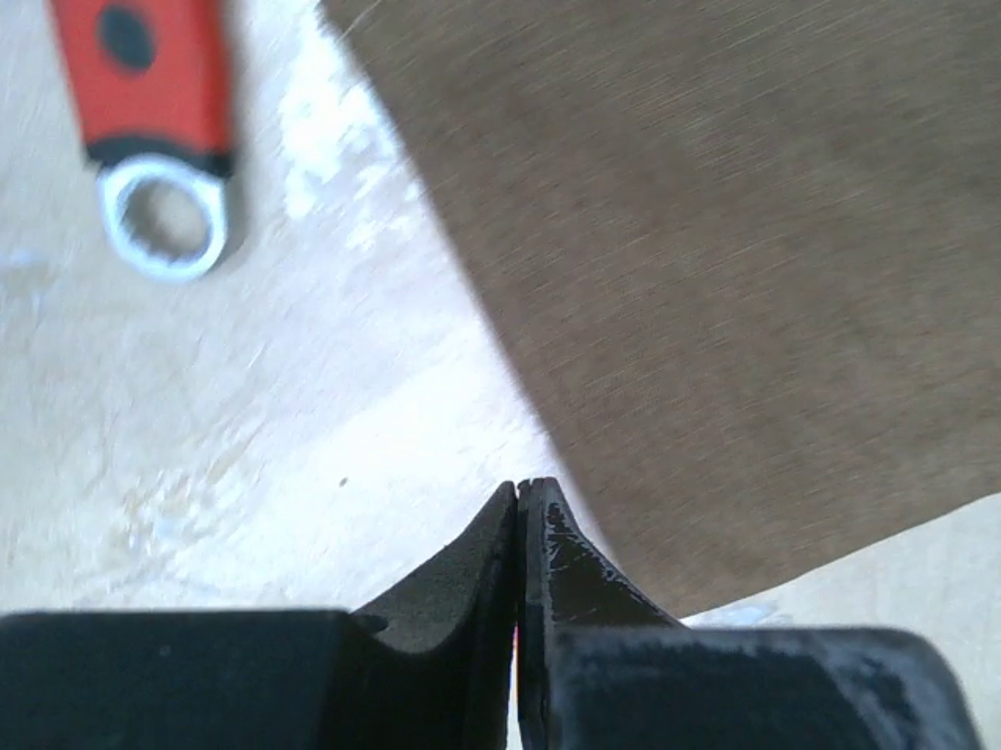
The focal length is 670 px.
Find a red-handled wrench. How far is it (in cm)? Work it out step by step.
Position in the image: (143, 46)
Endpoints: (84, 145), (230, 124)
Size in the image = sqrt((230 - 84)^2 + (145 - 124)^2) = 148 px
Real size ≈ 3.3 cm
Depth = focal length * real size / size in the image = 670 * 3.3 / 148 = 14.9 cm
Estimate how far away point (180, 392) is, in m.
0.20
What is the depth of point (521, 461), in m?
0.21
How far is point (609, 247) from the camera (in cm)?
18.8
